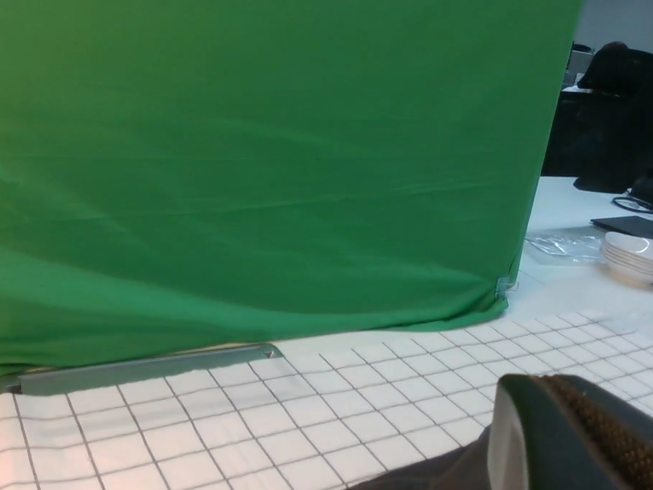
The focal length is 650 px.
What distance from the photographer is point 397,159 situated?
30.35 inches

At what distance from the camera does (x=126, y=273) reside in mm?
643

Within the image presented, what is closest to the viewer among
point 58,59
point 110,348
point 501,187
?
point 58,59

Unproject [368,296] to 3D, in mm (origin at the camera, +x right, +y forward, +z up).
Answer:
(53, 836, -67)

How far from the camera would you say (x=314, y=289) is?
0.782 meters

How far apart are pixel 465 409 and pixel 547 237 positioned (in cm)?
79.4

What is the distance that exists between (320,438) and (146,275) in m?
0.237

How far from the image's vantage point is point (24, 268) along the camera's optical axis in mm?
588

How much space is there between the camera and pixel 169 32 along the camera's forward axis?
574 millimetres

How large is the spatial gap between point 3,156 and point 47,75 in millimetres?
79

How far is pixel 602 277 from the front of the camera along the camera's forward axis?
124.3 cm

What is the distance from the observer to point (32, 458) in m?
0.512

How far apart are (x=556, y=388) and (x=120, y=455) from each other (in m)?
0.508

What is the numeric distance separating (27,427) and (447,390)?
44.4 centimetres

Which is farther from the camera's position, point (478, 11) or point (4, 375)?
point (478, 11)

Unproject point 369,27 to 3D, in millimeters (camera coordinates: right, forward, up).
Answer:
(44, 679, 224)

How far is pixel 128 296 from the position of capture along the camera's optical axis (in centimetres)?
64.5

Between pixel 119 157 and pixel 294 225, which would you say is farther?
pixel 294 225

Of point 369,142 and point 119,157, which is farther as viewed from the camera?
point 369,142

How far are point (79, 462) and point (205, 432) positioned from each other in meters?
0.112

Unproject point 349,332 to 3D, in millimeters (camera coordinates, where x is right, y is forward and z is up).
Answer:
(30, 837, -112)

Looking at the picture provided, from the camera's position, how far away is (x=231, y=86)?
0.624m

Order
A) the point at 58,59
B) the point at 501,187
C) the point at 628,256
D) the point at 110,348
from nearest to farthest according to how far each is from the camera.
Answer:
the point at 58,59 → the point at 110,348 → the point at 501,187 → the point at 628,256
